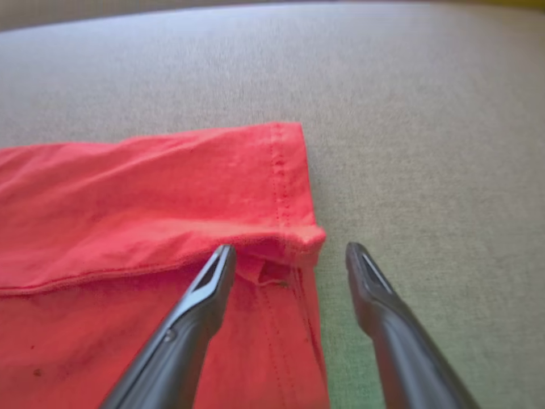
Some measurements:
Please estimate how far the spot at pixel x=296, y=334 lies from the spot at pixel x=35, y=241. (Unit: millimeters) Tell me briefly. roughly 132mm
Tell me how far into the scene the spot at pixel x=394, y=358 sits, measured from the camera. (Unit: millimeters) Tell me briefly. The spot at pixel x=394, y=358 sits about 63mm away.
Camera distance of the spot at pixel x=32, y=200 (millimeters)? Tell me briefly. That's 142mm.
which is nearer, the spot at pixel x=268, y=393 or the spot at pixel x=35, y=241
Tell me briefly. Should be the spot at pixel x=268, y=393.
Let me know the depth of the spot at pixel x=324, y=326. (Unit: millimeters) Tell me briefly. I'd estimate 125mm.
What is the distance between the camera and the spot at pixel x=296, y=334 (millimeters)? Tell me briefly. It's roughly 116mm from the lens.
